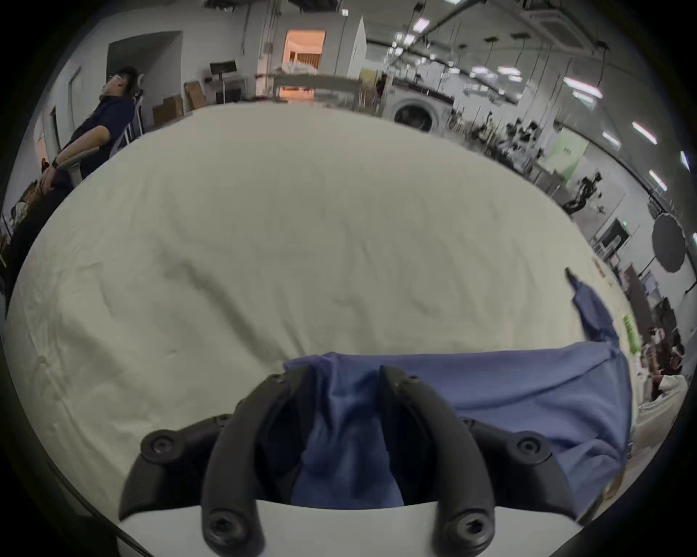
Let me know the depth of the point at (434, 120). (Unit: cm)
139.0
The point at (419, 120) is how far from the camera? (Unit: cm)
145.7
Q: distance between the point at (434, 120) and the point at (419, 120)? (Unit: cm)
14.1
